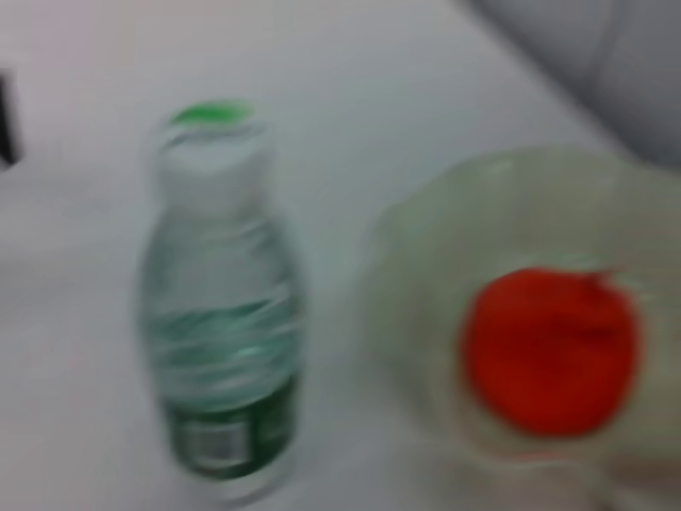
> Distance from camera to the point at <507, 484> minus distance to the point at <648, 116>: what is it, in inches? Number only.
-7.3
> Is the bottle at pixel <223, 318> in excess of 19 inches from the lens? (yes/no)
No.
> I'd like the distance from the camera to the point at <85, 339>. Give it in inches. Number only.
13.2
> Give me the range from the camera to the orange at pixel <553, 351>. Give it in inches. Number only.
11.1
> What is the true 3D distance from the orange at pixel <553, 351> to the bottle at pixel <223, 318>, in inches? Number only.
6.0
